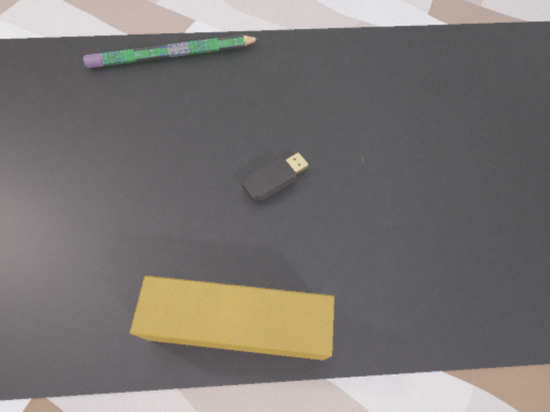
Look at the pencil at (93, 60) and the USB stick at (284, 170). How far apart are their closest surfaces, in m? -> 0.116
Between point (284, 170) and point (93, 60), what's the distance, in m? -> 0.182
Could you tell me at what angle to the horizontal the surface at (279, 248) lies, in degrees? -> 0
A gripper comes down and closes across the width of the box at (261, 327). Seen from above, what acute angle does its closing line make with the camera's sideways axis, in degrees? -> 85
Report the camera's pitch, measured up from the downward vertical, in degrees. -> 26
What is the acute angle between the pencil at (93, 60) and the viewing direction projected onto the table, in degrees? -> 77
